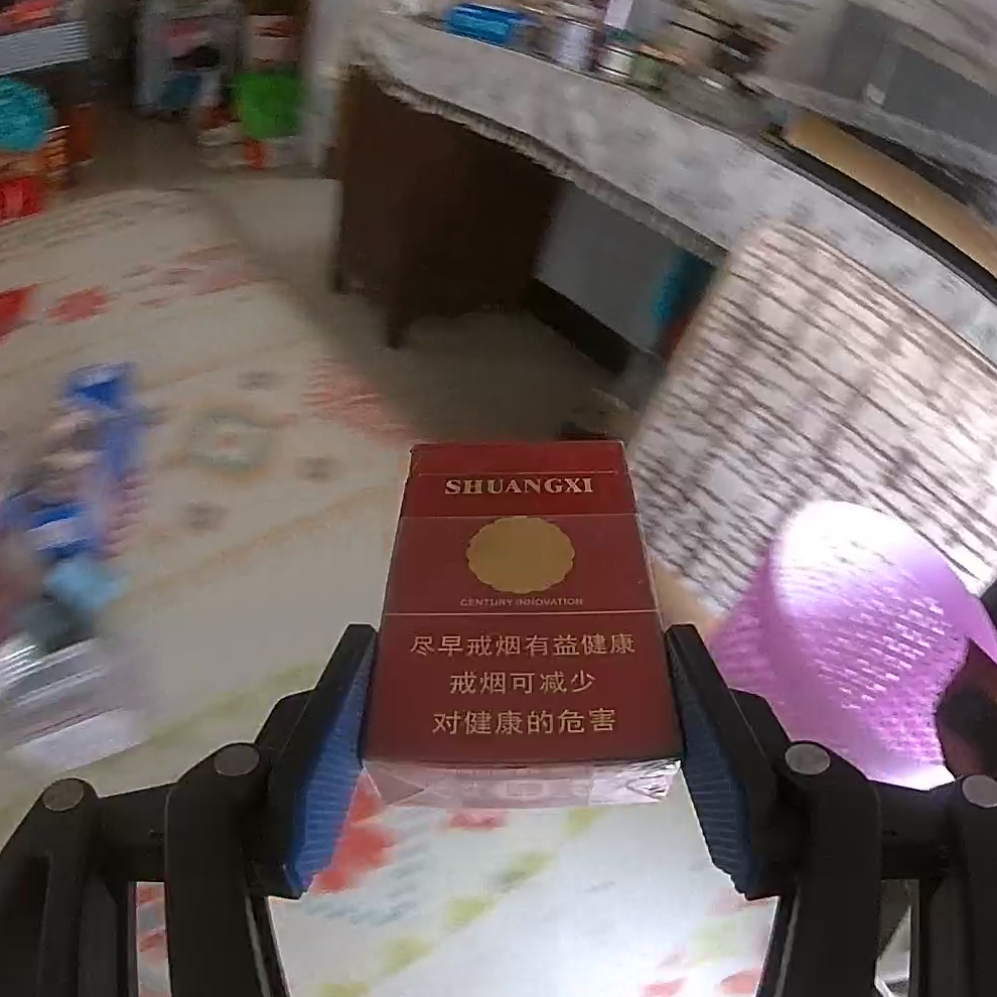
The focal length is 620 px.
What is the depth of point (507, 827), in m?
0.225
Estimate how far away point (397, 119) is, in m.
1.344
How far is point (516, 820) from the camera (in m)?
0.228
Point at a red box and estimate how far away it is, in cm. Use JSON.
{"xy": [518, 687], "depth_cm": 10.4}
